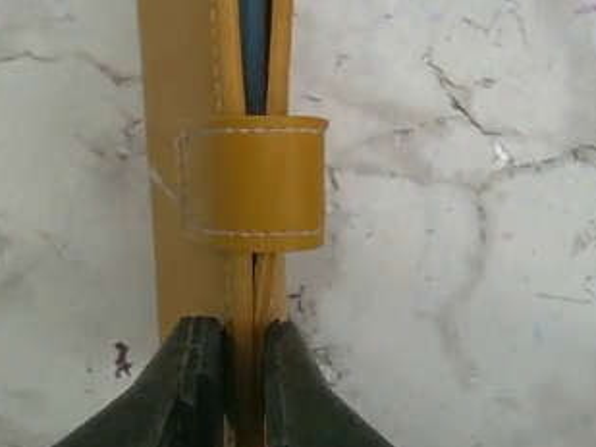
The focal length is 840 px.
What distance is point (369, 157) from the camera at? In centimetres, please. Close to 21.9 cm.
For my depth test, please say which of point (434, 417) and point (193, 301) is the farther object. I'd go with point (434, 417).
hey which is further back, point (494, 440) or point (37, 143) Point (494, 440) is further.
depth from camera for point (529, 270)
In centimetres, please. Point (529, 270) sits about 23.3 cm away.
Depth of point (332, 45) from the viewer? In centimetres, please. I'd estimate 21.2 cm.
